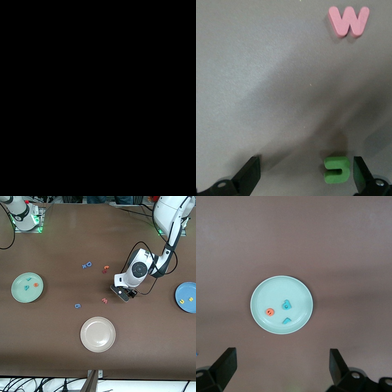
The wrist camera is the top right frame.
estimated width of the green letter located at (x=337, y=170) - 2.3 cm
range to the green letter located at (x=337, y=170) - 15.5 cm
